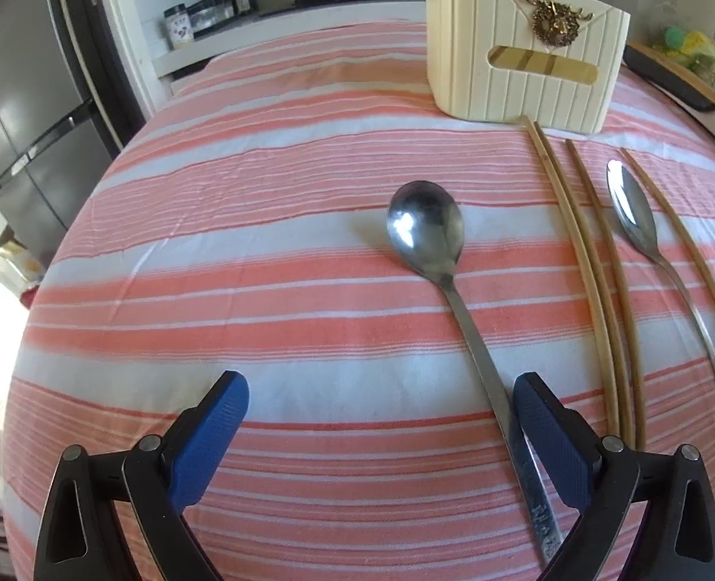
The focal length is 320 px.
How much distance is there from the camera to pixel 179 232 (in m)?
0.18

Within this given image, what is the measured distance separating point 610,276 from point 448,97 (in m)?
0.18

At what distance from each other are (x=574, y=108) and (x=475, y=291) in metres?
0.20

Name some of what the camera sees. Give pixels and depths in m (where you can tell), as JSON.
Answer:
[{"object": "fridge", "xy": [27, 112]}, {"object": "large steel spoon", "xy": [426, 230], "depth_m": 0.134}, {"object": "striped tablecloth", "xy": [276, 304], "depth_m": 0.140}, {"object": "cream utensil holder", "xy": [526, 49], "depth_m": 0.156}]

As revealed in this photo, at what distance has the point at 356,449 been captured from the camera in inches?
4.05

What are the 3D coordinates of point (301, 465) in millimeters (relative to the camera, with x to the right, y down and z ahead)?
(-21, 62, 101)

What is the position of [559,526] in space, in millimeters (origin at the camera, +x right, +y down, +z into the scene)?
(69, 84, 73)

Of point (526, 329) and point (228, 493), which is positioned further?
point (526, 329)

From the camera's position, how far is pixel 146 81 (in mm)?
478

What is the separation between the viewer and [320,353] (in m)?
0.12

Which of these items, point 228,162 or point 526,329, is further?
point 228,162

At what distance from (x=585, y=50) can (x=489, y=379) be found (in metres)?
0.24

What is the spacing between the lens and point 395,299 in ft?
0.44

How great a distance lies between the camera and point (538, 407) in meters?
0.08

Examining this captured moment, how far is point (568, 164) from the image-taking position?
0.18 meters

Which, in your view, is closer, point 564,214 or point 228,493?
point 228,493

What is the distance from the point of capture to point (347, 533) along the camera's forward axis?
0.09m

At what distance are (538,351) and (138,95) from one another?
808mm
